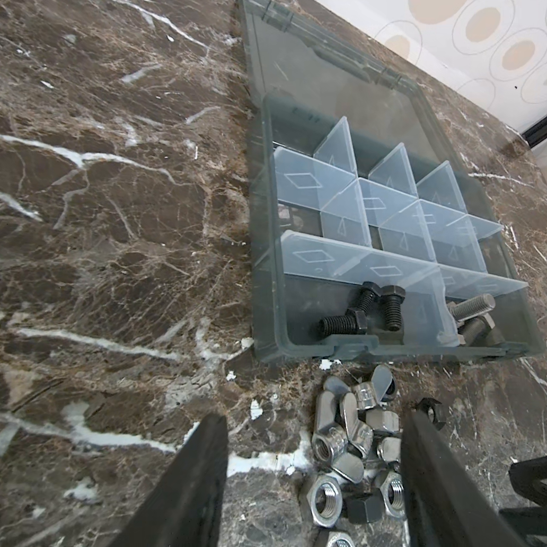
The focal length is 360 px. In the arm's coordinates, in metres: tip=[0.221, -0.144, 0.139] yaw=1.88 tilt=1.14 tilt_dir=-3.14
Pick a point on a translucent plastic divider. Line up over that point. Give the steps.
Translucent plastic divider: at (391, 173)
Going straight down, the gripper lands at: (169, 463)
Gap right in the image ≈ 0.162 m
Gap up in the image ≈ 0.236 m
Image right, in the arm's axes = (cos(yaw), sin(yaw)) = (cos(1.88), sin(1.88)) = (-0.304, 0.953)
Image up, in the arm's axes = (-sin(yaw), cos(yaw)) = (-0.953, -0.304)
Move = gap right · image right + gap up · image up = 0.162 · (-0.304, 0.953) + 0.236 · (-0.953, -0.304) = (-0.274, 0.083) m
Goal = tip + move = (0.221, -0.144) + (-0.274, 0.083) = (-0.053, -0.061) m
Distance to move = √((-0.274)² + 0.083²) = 0.286 m
Lined up before the move (within 0.02 m)? 0.286 ≥ 0.02, so no
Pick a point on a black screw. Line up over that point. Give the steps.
Black screw: at (391, 298)
Going straight down, the gripper lands at: (169, 463)
Gap right in the image ≈ 0.160 m
Gap up in the image ≈ 0.116 m
Image right, in the arm's axes = (cos(yaw), sin(yaw)) = (cos(1.88), sin(1.88)) = (-0.304, 0.953)
Image up, in the arm's axes = (-sin(yaw), cos(yaw)) = (-0.953, -0.304)
Move = gap right · image right + gap up · image up = 0.160 · (-0.304, 0.953) + 0.116 · (-0.953, -0.304) = (-0.159, 0.117) m
Goal = tip + move = (0.221, -0.144) + (-0.159, 0.117) = (0.062, -0.027) m
Distance to move = √((-0.159)² + 0.117²) = 0.197 m
Lined up before the move (within 0.02 m)? 0.197 ≥ 0.02, so no
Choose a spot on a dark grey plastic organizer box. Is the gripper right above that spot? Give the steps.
Dark grey plastic organizer box: at (324, 93)
Going straight down, the gripper lands at: (169, 463)
Gap right in the image ≈ 0.108 m
Gap up in the image ≈ 0.356 m
Image right, in the arm's axes = (cos(yaw), sin(yaw)) = (cos(1.88), sin(1.88)) = (-0.304, 0.953)
Image up, in the arm's axes = (-sin(yaw), cos(yaw)) = (-0.953, -0.304)
Move = gap right · image right + gap up · image up = 0.108 · (-0.304, 0.953) + 0.356 · (-0.953, -0.304) = (-0.372, -0.005) m
Goal = tip + move = (0.221, -0.144) + (-0.372, -0.005) = (-0.151, -0.149) m
Distance to move = √((-0.372)² + (-0.005)²) = 0.372 m
Lined up (within 0.02 m)? 0.372 ≥ 0.02, so no
